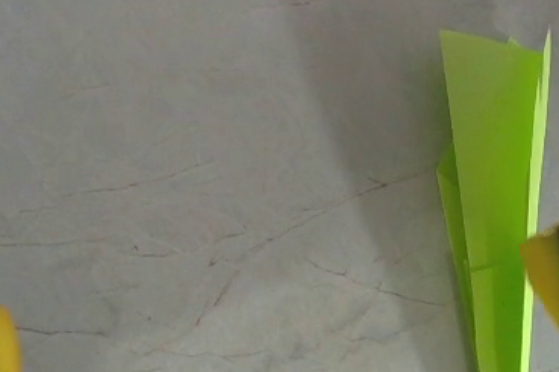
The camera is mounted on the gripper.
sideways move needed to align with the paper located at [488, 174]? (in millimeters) 82 millimeters to the right
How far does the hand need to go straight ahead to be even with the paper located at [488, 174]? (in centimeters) 14.6 centimeters
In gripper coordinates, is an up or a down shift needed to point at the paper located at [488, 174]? down
